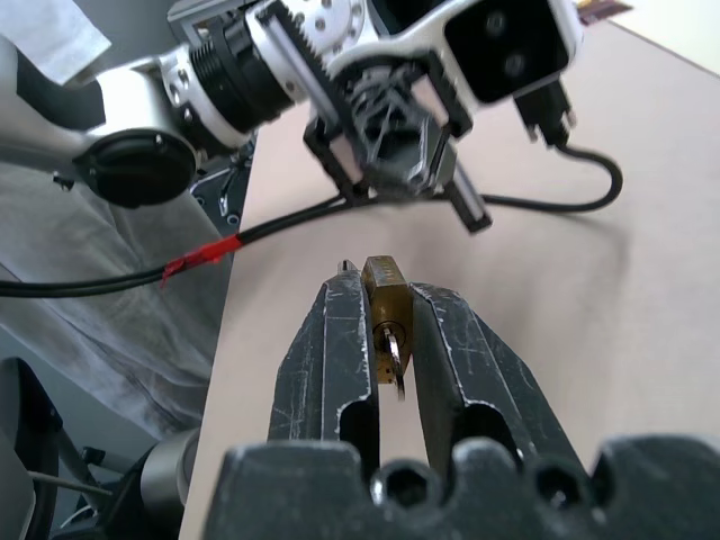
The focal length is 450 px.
Judging by eye, the point at 456,374 is 0.06 m from the camera.
Taking the point at 682,302 as the reference, the point at 615,26 is farther away by 0.24 m.
For the point at 493,19 versus the point at 638,68, closer to the camera is the point at 493,19.
